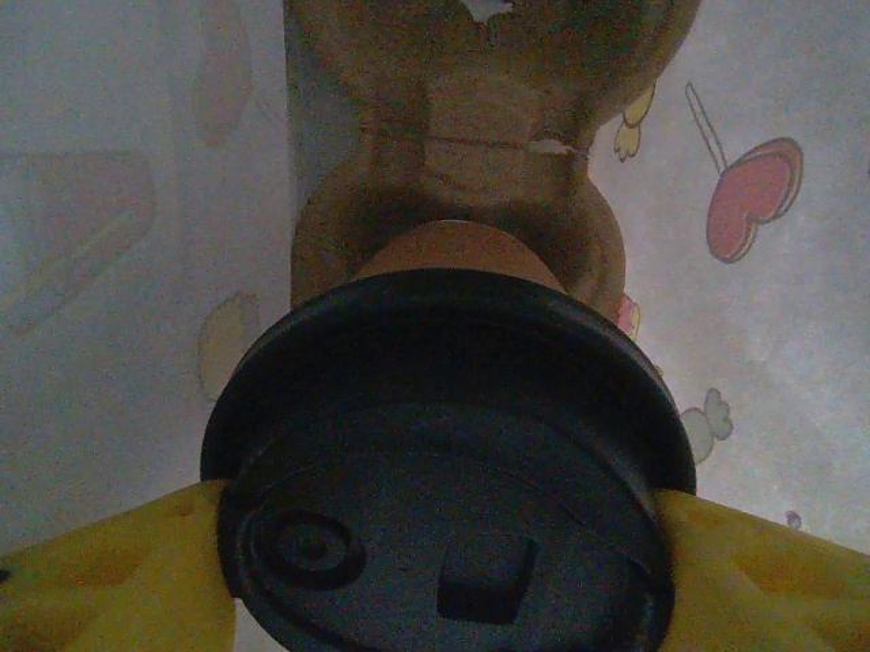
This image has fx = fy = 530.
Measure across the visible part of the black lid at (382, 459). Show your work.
True span ≈ 8.1 cm
Edges: (203, 459), (691, 459)
Span in pixels = 691 - 203 = 488 px
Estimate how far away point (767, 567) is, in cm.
6.8
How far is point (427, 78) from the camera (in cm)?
15.2
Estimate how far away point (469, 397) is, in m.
0.07
